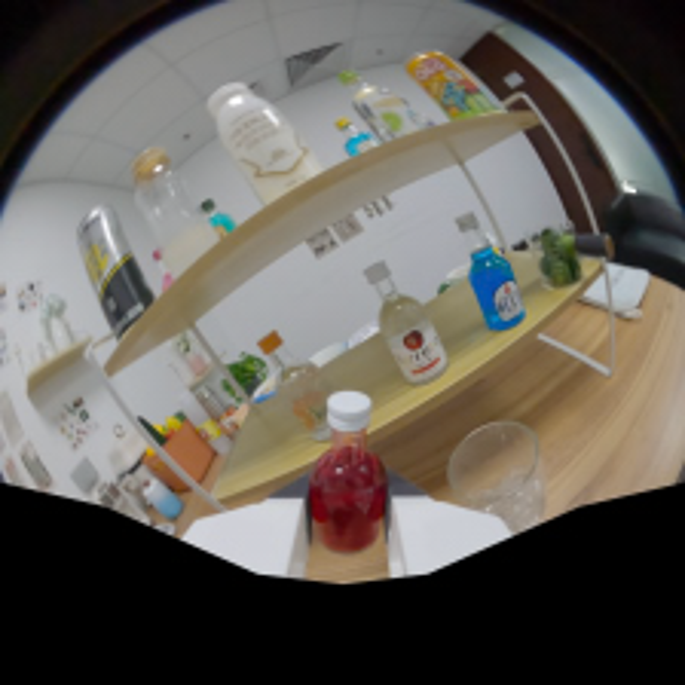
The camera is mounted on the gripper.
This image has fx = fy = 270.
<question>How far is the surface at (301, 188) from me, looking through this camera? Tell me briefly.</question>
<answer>I'd say 5.5 inches.</answer>
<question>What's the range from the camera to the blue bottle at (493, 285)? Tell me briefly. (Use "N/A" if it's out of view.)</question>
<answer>It's about 7.1 inches away.</answer>
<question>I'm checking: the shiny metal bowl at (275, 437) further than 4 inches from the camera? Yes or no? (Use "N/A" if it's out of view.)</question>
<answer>N/A</answer>
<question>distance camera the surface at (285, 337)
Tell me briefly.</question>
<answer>80.5 inches from the camera.</answer>
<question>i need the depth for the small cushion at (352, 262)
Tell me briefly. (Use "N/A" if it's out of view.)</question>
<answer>N/A</answer>
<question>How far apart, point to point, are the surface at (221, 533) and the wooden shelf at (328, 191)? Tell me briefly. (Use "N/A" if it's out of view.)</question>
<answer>roughly 7.2 inches</answer>
